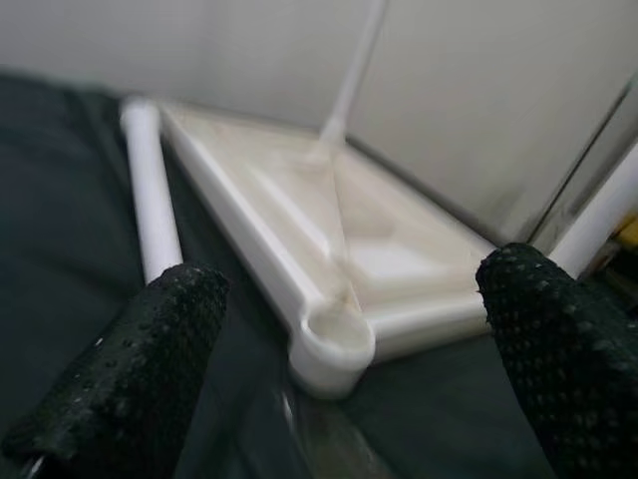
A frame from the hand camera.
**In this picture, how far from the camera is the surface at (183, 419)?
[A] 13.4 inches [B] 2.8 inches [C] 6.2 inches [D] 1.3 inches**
B

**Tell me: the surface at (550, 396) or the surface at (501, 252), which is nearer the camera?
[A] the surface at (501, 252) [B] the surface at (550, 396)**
B

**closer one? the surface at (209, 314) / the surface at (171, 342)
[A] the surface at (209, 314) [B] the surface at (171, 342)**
B

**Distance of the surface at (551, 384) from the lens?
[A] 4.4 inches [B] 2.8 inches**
B

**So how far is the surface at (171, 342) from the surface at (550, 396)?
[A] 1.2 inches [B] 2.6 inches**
B

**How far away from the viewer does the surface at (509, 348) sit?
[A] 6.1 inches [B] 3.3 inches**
B

